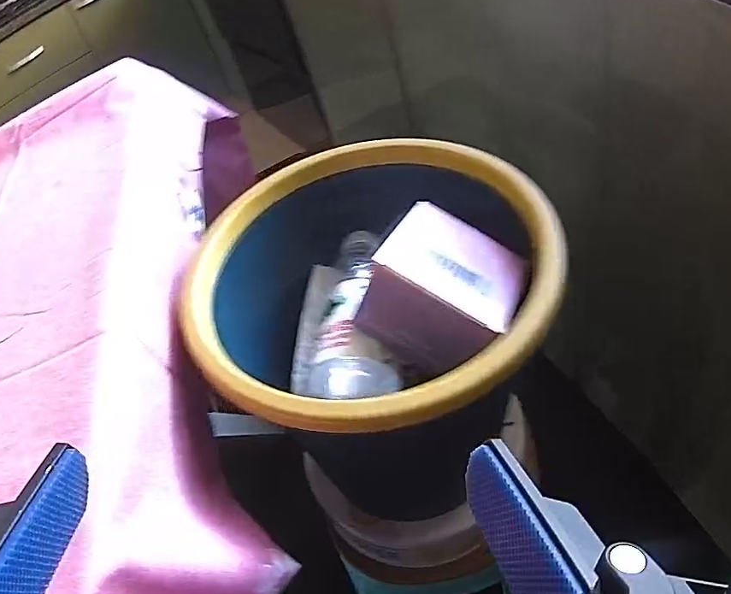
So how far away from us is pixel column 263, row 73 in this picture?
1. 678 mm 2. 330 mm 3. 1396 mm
3
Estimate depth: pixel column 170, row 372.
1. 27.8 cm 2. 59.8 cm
1
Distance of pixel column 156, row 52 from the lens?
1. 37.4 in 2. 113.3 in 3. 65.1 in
3
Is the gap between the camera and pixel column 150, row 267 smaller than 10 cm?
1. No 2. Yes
1
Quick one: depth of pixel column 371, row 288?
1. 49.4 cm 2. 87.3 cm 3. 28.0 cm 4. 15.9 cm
3
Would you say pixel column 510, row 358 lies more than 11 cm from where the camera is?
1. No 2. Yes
2
